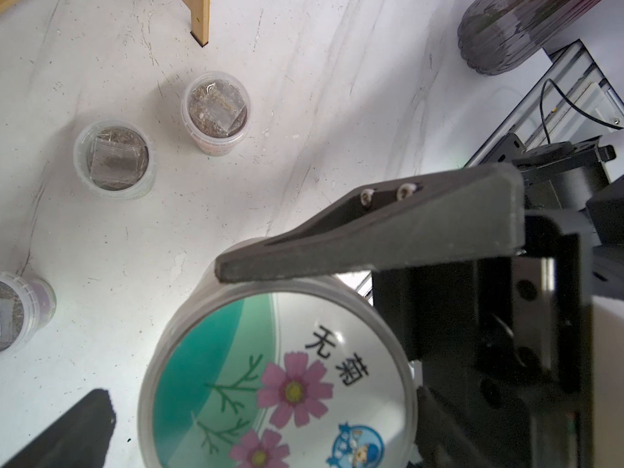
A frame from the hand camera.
The arm's lateral step to align the jaws with the seed container at x=275, y=404 is 0.1 inches right.
Relative to the camera, the seed container at x=275, y=404 sits at a depth of 3.5 inches.
